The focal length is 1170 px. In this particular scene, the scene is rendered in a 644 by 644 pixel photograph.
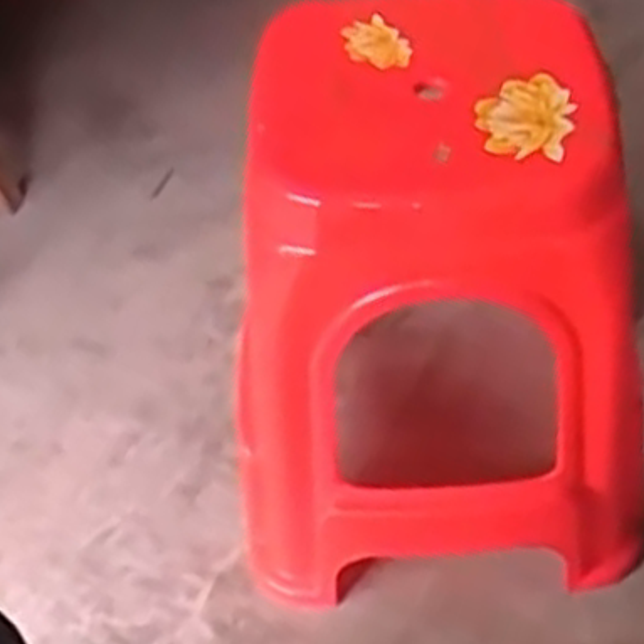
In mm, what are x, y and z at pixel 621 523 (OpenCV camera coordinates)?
(293, 198, 1129)

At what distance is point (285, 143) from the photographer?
97.2cm

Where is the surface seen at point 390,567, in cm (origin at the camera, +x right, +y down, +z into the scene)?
(7.1, 25.0, 119.8)

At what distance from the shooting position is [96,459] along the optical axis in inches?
53.04

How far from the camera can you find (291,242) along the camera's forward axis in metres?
0.939

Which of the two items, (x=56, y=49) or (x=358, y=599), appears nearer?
(x=358, y=599)

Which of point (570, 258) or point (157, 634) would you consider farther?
point (157, 634)

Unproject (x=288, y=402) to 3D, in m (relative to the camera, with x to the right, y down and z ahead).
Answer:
(-0.029, 0.071, 1.048)

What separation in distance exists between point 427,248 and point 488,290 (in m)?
0.058

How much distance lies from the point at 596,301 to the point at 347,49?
1.053ft

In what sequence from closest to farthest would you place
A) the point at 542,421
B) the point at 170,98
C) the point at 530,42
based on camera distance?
the point at 530,42
the point at 542,421
the point at 170,98

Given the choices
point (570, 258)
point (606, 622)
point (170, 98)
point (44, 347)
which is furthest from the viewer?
point (170, 98)

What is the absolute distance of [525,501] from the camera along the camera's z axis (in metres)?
1.049

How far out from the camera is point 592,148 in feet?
3.095

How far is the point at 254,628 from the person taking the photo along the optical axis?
117.7 cm

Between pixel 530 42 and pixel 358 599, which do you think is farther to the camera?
pixel 358 599

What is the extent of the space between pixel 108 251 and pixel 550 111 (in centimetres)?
81.7

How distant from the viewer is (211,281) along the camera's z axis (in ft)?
5.164

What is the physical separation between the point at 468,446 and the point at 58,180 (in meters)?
0.810

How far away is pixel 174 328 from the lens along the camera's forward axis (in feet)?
4.802

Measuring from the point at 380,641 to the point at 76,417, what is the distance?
0.458 m

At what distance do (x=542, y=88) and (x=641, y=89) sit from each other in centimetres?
78.5

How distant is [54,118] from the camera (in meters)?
1.810
